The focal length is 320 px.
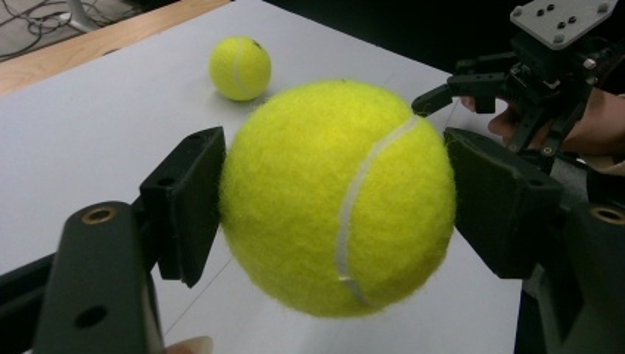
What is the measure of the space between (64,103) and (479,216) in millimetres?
392

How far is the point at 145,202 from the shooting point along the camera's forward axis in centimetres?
7.0

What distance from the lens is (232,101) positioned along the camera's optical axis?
1.180 feet

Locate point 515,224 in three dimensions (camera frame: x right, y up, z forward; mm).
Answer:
(47, -11, 73)

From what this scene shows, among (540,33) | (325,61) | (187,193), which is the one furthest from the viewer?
(325,61)

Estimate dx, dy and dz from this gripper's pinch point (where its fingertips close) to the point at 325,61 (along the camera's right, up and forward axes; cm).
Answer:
(1.3, 15.7, 33.9)

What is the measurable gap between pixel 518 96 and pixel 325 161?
0.28 meters

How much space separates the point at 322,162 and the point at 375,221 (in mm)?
15

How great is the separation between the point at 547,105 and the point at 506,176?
0.24m

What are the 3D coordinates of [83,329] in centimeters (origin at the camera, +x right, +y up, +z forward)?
(-3.3, -2.2, 4.5)

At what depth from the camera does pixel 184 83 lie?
0.37 metres

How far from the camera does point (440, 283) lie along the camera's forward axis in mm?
246

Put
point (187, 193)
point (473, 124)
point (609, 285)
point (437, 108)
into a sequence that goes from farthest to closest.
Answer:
1. point (473, 124)
2. point (437, 108)
3. point (187, 193)
4. point (609, 285)

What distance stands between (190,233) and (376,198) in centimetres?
4.3

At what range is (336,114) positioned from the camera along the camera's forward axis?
0.07 metres

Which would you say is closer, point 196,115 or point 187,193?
point 187,193

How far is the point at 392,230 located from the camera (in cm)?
6.1

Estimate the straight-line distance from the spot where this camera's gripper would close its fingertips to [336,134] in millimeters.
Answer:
45

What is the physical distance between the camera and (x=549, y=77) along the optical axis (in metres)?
0.24

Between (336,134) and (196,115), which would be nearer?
(336,134)

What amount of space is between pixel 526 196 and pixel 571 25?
23.5 centimetres

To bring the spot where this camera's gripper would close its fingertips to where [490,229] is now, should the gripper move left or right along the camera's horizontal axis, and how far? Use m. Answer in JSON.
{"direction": "right", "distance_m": 0.041}

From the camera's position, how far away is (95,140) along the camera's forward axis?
0.30 m

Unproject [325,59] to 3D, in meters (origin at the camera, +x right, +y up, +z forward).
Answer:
(0.018, 0.165, 0.448)

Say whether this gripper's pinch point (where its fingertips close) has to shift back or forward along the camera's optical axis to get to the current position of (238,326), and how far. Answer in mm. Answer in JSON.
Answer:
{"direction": "forward", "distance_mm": 100}

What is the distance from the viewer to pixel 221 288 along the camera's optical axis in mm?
222

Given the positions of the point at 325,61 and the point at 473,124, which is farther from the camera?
the point at 325,61
